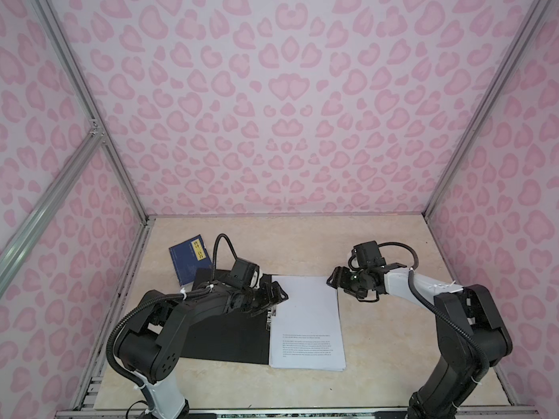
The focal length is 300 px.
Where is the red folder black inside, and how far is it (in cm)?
(248, 339), 89.2 cm
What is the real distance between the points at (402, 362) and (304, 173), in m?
0.702
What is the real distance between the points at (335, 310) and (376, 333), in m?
0.138
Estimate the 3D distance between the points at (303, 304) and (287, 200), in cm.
45.1
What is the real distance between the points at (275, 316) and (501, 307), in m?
0.679
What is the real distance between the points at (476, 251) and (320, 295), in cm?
54.4
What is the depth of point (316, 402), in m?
0.792
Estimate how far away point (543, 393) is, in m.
0.753
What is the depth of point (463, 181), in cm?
105.0
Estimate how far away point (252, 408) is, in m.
0.790
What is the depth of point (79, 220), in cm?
88.3
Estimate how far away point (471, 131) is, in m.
0.958
